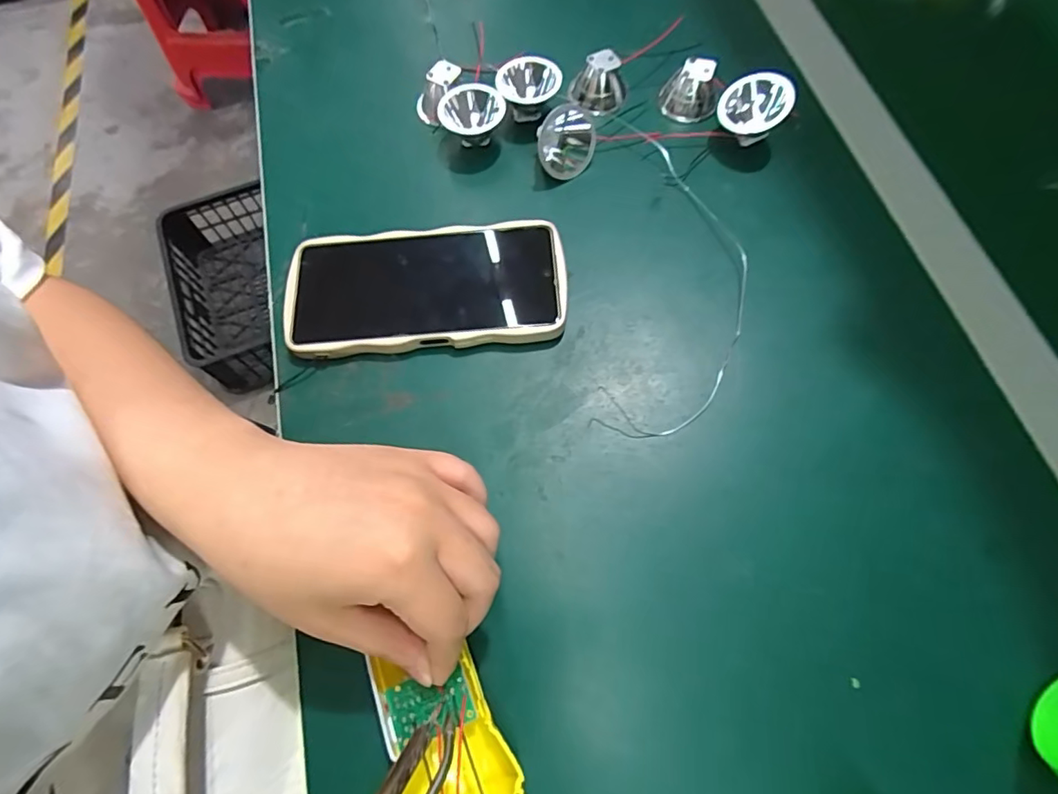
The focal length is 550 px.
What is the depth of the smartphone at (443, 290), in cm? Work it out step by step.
Edge pixels: (284, 300), (568, 279)
Actual span across the view ≈ 17.5 cm
Apparent span = √((568 - 284)² + (300 - 279)²) = 285 px
Depth = focal length × actual span / apparent span = 550 × 17.5 / 285 = 33.8 cm
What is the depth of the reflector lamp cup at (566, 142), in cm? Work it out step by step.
Edge pixels: (568, 102), (568, 181)
Actual span across the view ≈ 5.3 cm
Apparent span = 181 - 102 = 79 px
Depth = focal length × actual span / apparent span = 550 × 5.3 / 79 = 36.9 cm
